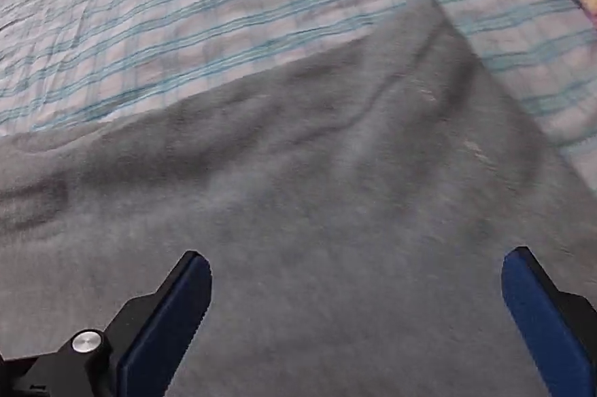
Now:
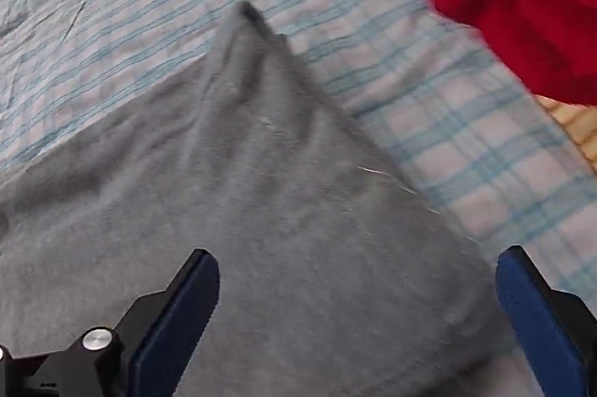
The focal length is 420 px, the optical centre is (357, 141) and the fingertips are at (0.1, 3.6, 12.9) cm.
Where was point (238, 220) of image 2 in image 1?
[435, 266]
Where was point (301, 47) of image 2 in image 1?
[471, 54]
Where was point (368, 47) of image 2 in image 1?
[547, 71]
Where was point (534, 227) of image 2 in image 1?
out of view
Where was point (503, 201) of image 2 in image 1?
out of view
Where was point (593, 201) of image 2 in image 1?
out of view
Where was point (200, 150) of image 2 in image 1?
[375, 163]
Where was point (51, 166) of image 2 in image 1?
[139, 137]
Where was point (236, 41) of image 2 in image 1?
[437, 38]
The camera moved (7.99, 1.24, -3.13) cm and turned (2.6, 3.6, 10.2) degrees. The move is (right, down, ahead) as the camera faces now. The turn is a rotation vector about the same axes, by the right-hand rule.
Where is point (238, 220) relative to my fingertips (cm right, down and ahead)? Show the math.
Match in image 1: (435, 266)
Lens distortion: small
With the camera's turn undone = (435, 266) rotated by (-2.6, -3.6, -10.2) degrees = (432, 272)
Parallax in x = 432 - 238 = 194 px
Pixels from centre = 432 - 357 = 75 px
Depth = (focal length * move right - pixels from centre * move ahead) / parallax = (420 * 7.99 - 75 * (-3.13)) / 194 = (3355.8 - (-234.75)) / 194 = 3590.55 / 194 = 18.5 cm
Right of the camera ~ -5.5 cm
Down from the camera ~ 3.6 cm
From the fingertips = (right, down, depth) - fingertips = (-5.5, 3.6, 18.5) - (0.1, 3.6, 12.9) = (-5.6, 0.0, 5.6) cm
Between the fingers? no
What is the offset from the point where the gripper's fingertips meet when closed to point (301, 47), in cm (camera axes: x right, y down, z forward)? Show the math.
Match in image 1: (471, 54)
Lens distortion: small
With the camera's turn undone = (471, 54) rotated by (-2.6, -3.6, -10.2) degrees = (427, 59)
Parallax in x = 427 - 301 = 126 px
Pixels from centre = 427 - 357 = 70 px
Depth = (focal length * move right - pixels from centre * move ahead) / parallax = (420 * 7.99 - 70 * (-3.13)) / 126 = (3355.8 - (-219.1)) / 126 = 3574.9 / 126 = 28.4 cm
Right of the camera ~ -3.9 cm
Down from the camera ~ -6.5 cm
From the fingertips = (right, down, depth) - fingertips = (-3.9, -6.5, 28.4) - (0.1, 3.6, 12.9) = (-4.0, -10.1, 15.5) cm
Between the fingers? no
